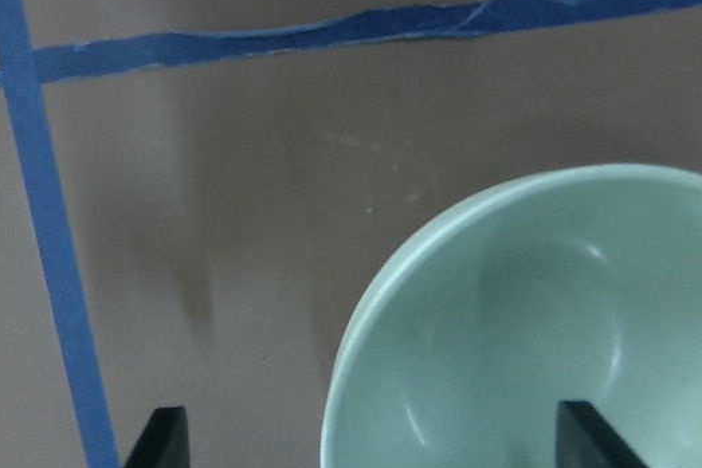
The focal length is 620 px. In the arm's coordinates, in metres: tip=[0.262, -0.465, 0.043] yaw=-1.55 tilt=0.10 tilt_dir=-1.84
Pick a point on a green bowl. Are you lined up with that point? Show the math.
Green bowl: at (583, 282)
Spot straight below the gripper: (363, 403)
Error right in the picture ≈ 0.071 m
Error up in the picture ≈ 0.026 m
Picture right, in the arm's axes = (cos(yaw), sin(yaw)) = (cos(-1.55), sin(-1.55)) = (0.021, -1.000)
Picture up, in the arm's axes = (-sin(yaw), cos(yaw)) = (1.000, 0.021)
Move = error right * picture right + error up * picture up = 0.071 * (0.021, -1.000) + 0.026 * (1.000, 0.021) = (0.027, -0.070) m
New position = tip + move = (0.262, -0.465) + (0.027, -0.070) = (0.289, -0.535) m
Distance to move = sqrt(0.027^2 + (-0.070)^2) = 0.075 m
Lined up (within 0.02 m)? 0.075 >= 0.02, so no
